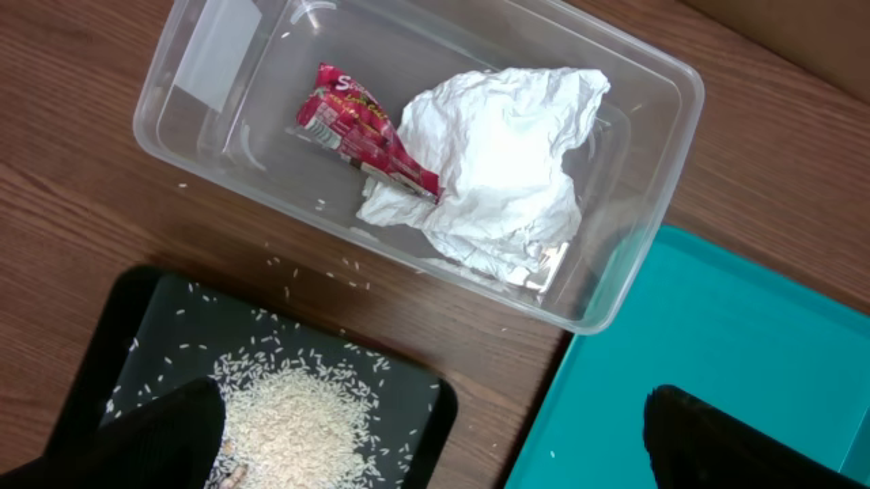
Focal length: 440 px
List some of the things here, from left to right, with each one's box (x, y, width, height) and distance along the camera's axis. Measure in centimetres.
- black tray: [46, 268, 411, 221], 35.5 cm
- clear plastic container: [133, 0, 571, 334], 32.4 cm
- pile of rice: [207, 350, 176, 139], 36.6 cm
- red snack wrapper: [296, 64, 144, 137], 34.5 cm
- crumpled white tissue: [358, 68, 251, 216], 33.0 cm
- teal plastic tray: [507, 227, 363, 262], 39.9 cm

